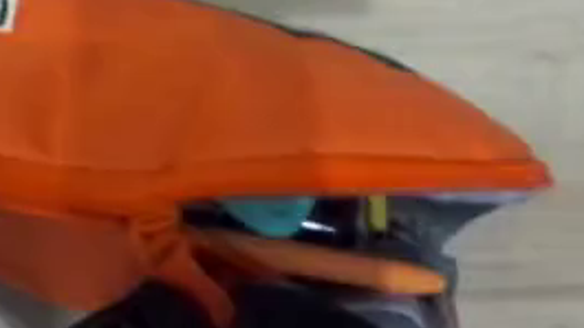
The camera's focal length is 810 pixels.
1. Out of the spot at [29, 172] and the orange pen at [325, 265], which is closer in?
Pretty sure it's the spot at [29, 172].
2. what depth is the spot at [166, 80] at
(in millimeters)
207 mm, roughly.
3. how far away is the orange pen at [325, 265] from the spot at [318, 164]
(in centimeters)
~3.8 cm
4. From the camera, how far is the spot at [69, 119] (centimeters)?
I'd say 19.7 cm.
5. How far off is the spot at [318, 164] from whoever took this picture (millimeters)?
Depth: 199 mm.
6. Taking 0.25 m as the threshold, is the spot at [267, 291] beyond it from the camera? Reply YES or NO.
NO
